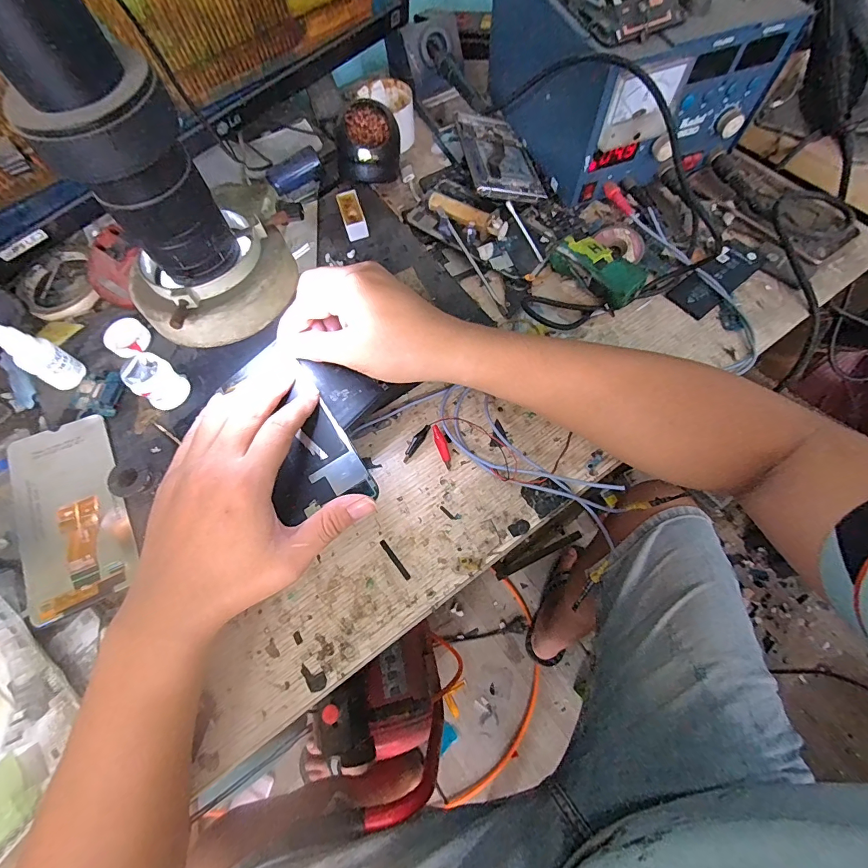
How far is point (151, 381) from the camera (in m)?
0.336
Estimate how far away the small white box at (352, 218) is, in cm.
42.7
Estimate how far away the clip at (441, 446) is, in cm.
35.5
